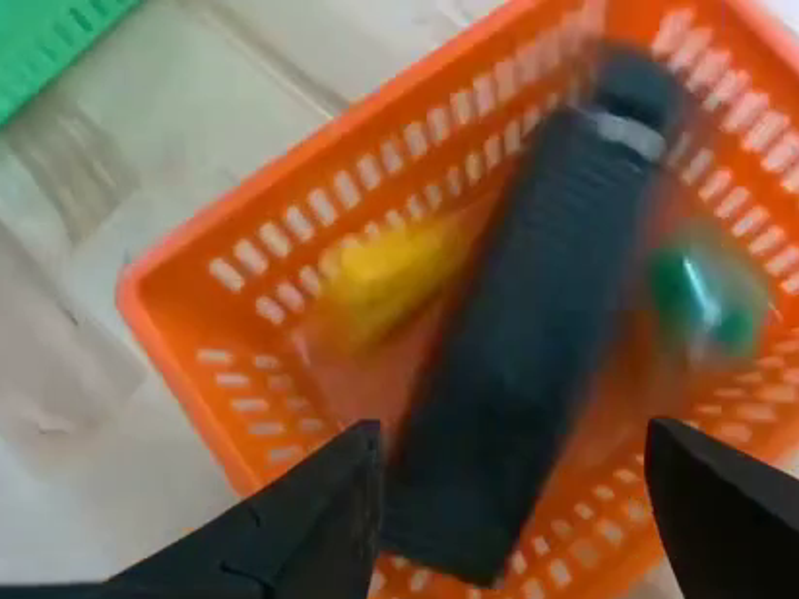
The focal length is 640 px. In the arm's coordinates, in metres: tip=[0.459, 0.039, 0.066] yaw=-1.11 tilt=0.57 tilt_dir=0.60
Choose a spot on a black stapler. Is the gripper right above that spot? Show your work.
Black stapler: pixel (520, 349)
Spot straight below the gripper: (531, 459)
Gap right in the image ≈ -0.003 m
Gap up in the image ≈ 0.026 m
Image right, in the arm's axes = (cos(yaw), sin(yaw)) = (cos(-1.11), sin(-1.11)) = (0.445, -0.896)
Image up, in the arm's axes = (-sin(yaw), cos(yaw)) = (0.896, 0.445)
Move = gap right · image right + gap up · image up = -0.003 · (0.445, -0.896) + 0.026 · (0.896, 0.445) = (0.022, 0.014) m
Goal = tip + move = (0.459, 0.039) + (0.022, 0.014) = (0.481, 0.053) m
Length of the move = √(0.022² + 0.014²) = 0.026 m
Lined up (within 0.02 m)? 0.026 ≥ 0.02, so no
